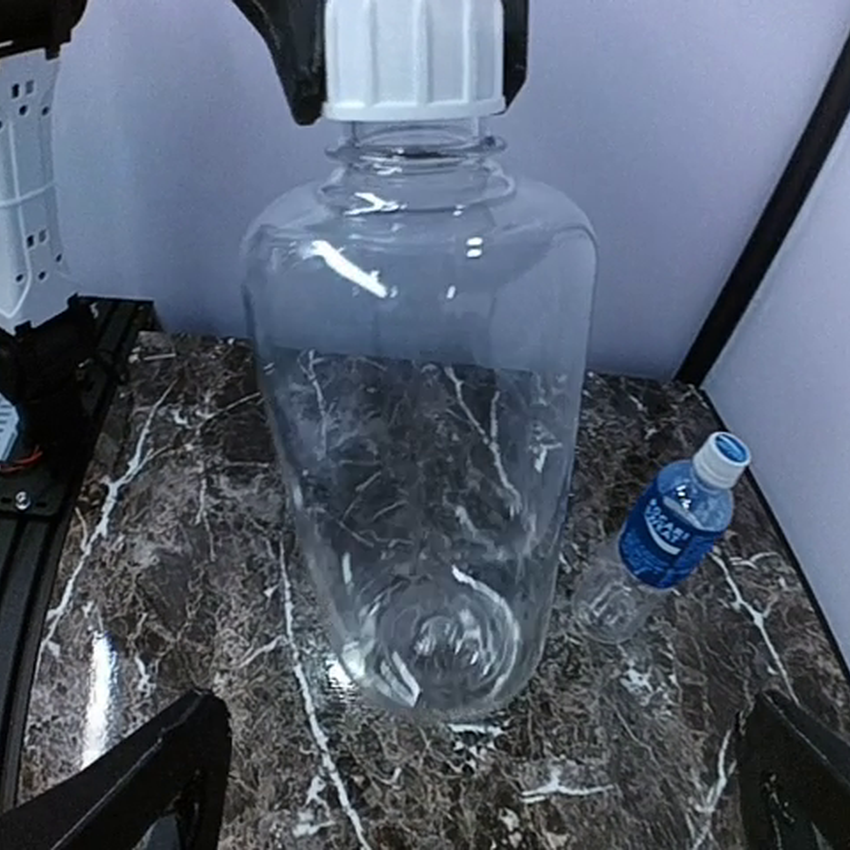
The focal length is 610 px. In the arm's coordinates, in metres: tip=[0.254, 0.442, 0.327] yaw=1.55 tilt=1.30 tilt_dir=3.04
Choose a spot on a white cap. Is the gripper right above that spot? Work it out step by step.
White cap: at (408, 61)
Going straight down, the gripper lands: below the picture
Offset right in the picture: about -0.036 m
Offset up in the picture: about 0.065 m
Picture right, in the arm's axes = (cos(yaw), sin(yaw)) = (cos(1.55), sin(1.55)) = (0.021, 1.000)
Picture up, in the arm's axes = (-sin(yaw), cos(yaw)) = (-1.000, 0.021)
Move = offset right * picture right + offset up * picture up = -0.036 * (0.021, 1.000) + 0.065 * (-1.000, 0.021) = (-0.066, -0.035) m
New position = tip + move = (0.254, 0.442) + (-0.066, -0.035) = (0.188, 0.407) m
Length of the move = sqrt((-0.066)^2 + (-0.035)^2) = 0.075 m
Lined up (within 0.02 m)? 0.075 >= 0.02, so no
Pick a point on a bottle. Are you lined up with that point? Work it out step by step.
Bottle: at (684, 512)
Going straight down, the gripper lands: below the picture
Offset right in the picture: about 0.175 m
Offset up in the picture: about 0.206 m
Picture right, in the arm's axes = (cos(yaw), sin(yaw)) = (cos(1.55), sin(1.55)) = (0.021, 1.000)
Picture up, in the arm's axes = (-sin(yaw), cos(yaw)) = (-1.000, 0.021)
Move = offset right * picture right + offset up * picture up = 0.175 * (0.021, 1.000) + 0.206 * (-1.000, 0.021) = (-0.202, 0.179) m
New position = tip + move = (0.254, 0.442) + (-0.202, 0.179) = (0.052, 0.621) m
Length of the move = sqrt((-0.202)^2 + 0.179^2) = 0.270 m
Lined up (within 0.02 m)? 0.270 >= 0.02, so no
